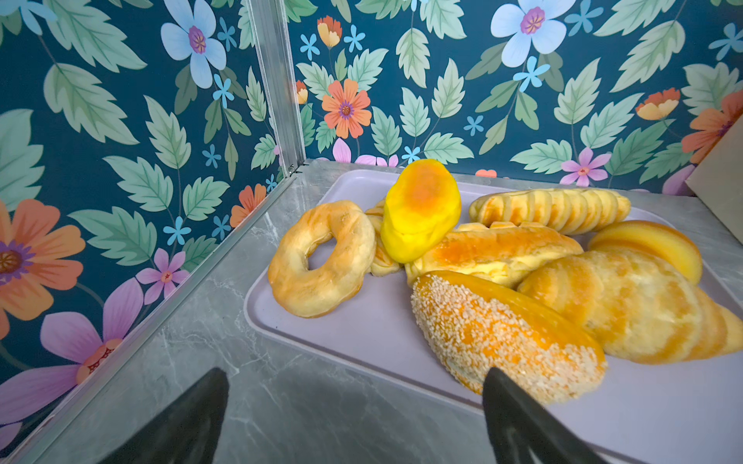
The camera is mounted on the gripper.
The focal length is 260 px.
Q1. To grab the tray at pixel (661, 414), should the gripper move toward the right or left side of the image?
A1. Right

Q2. With col = 1 - int(2 * x / width), which index would the tray at pixel (661, 414) get, column 1 or column 0?
A2. Column 0

